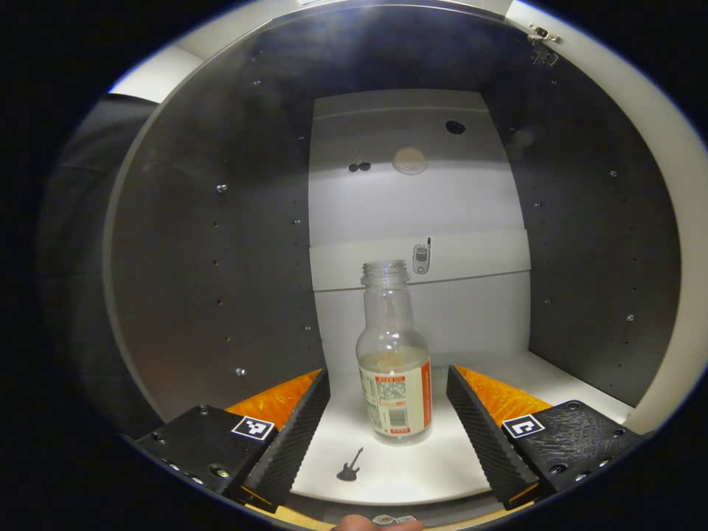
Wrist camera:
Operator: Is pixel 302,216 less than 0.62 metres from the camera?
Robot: yes
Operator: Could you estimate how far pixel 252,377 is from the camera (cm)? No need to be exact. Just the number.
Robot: 17
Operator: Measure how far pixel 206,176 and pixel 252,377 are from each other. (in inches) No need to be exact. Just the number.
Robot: 7
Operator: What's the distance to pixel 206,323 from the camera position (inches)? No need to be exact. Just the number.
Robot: 5
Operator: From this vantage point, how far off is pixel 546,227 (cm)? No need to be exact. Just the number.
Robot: 24
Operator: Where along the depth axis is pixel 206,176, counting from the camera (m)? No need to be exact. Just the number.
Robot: 0.14
